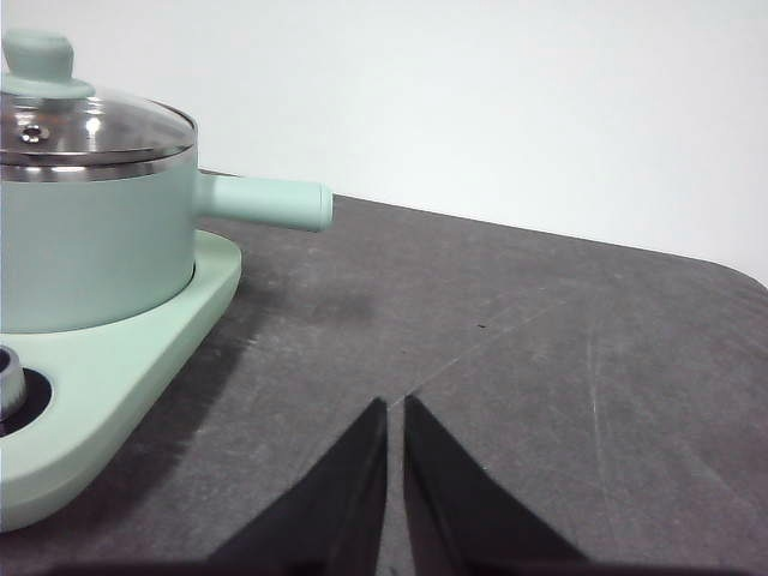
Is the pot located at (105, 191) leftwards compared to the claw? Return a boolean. True
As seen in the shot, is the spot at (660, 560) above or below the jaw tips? Below
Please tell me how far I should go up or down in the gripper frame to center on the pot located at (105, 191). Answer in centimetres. 2.0 up
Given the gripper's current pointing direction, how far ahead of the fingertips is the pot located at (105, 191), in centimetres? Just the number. 15.5
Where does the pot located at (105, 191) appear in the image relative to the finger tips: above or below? Above
